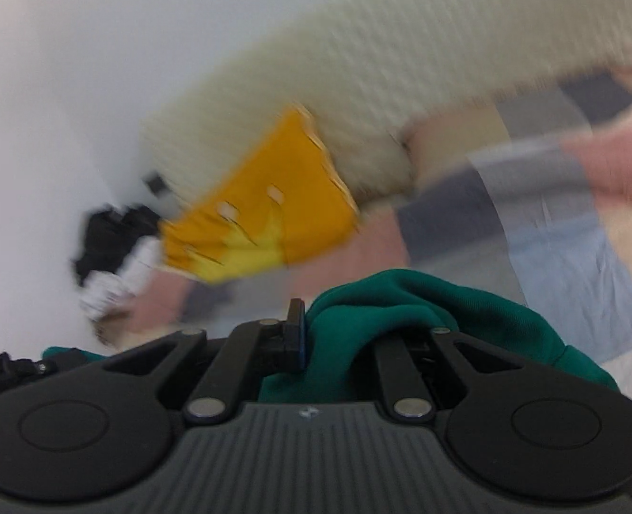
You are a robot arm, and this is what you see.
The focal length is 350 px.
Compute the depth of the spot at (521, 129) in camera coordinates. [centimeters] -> 54.1 centimeters
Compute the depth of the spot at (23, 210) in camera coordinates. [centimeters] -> 99.8 centimeters
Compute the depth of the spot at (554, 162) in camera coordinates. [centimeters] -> 43.0 centimeters
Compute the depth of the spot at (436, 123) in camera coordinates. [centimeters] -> 67.2 centimeters
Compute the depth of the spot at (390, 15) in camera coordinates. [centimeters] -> 63.2 centimeters
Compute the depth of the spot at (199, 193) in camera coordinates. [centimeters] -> 104.7 centimeters
